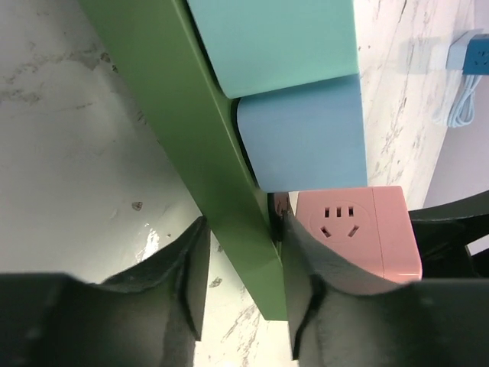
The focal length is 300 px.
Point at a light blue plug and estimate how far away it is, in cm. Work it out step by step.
Pixel: (306, 130)
Edge pixels: (242, 140), (363, 130)
Size in pixels = sqrt((363 - 242)^2 + (140 - 130)^2) = 121 px
True size: about 4.2 cm
Depth = focal length * true size / size in pixels = 300 * 4.2 / 121 = 10.4 cm
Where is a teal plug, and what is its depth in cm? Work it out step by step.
Pixel: (271, 38)
Edge pixels: (205, 48), (356, 48)
Size in pixels = 356 - 205 = 151 px
True size: about 4.5 cm
Depth = focal length * true size / size in pixels = 300 * 4.5 / 151 = 8.9 cm
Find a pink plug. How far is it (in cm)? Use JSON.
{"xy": [355, 229], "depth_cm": 15.2}
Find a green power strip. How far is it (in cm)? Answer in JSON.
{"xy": [206, 145], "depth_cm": 11.2}
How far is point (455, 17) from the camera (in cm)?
51.9
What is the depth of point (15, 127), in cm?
10.0
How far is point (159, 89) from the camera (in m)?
0.100
